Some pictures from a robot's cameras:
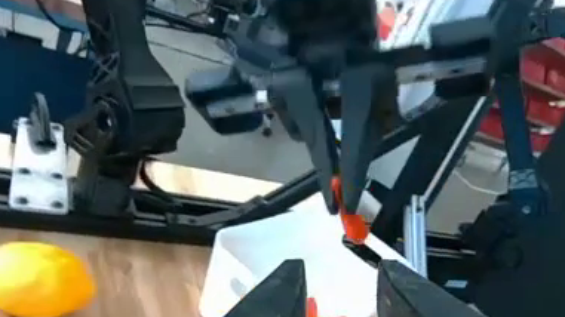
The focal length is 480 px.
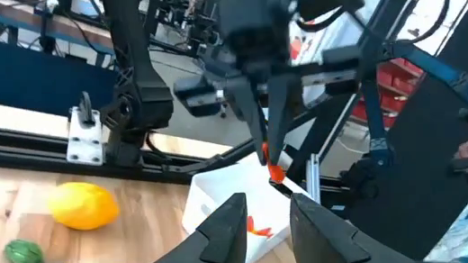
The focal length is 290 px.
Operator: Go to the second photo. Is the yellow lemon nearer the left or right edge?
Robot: Left
